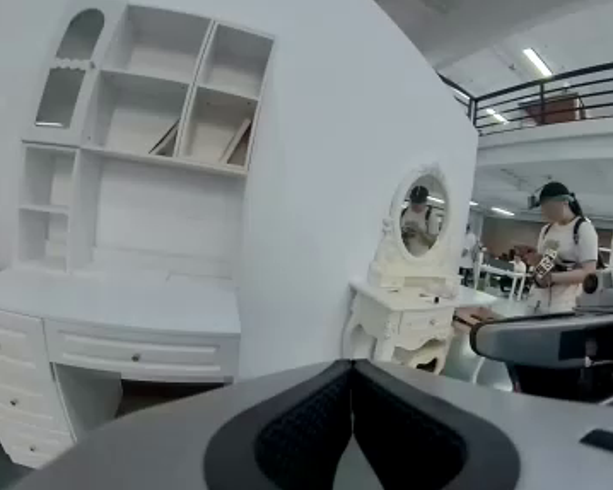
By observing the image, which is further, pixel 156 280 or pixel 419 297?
pixel 419 297

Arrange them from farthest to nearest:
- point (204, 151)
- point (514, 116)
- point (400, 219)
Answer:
point (514, 116) → point (400, 219) → point (204, 151)

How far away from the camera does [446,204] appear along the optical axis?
1739mm

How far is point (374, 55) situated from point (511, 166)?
3742 mm

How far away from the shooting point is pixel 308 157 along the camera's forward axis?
1.36 metres

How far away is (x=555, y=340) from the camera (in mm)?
111

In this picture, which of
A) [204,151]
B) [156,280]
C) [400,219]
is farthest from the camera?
[400,219]

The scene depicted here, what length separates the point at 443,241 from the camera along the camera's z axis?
1.78m

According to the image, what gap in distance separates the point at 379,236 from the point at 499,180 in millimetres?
4767

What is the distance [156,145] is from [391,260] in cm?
145.4

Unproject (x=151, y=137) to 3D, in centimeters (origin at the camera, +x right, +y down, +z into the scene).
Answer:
(-75.6, -50.1, 111.9)

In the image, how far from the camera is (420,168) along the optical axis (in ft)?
5.22

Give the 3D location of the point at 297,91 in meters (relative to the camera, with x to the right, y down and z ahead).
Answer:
(-0.066, -0.831, 1.278)

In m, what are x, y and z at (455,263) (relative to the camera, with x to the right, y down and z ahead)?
(1.192, 0.162, 1.868)

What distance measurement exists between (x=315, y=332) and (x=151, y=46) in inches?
71.10

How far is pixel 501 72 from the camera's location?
3.37 meters

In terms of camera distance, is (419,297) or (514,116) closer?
(419,297)

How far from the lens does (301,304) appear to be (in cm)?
149.9

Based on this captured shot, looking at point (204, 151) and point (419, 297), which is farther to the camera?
point (419, 297)

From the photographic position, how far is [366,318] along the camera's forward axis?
4.692ft

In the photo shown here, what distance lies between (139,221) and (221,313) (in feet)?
2.21

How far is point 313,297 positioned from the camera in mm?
1517

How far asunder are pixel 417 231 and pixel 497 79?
4.46m
